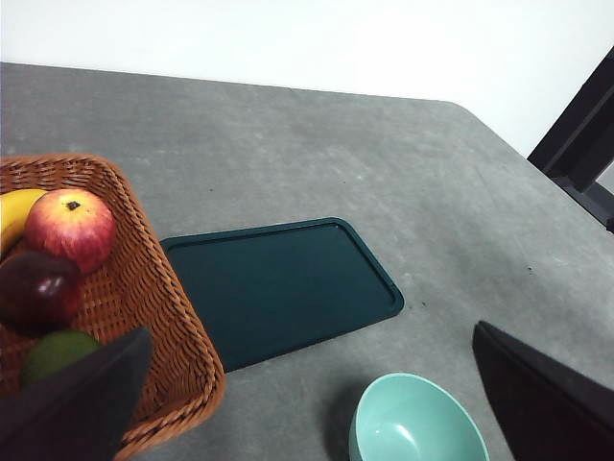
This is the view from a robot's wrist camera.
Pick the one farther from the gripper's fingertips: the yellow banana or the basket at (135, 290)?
yellow banana
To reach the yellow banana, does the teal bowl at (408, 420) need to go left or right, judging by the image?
left
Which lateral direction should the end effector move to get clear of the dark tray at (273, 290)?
right
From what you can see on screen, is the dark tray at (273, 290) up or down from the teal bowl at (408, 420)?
up
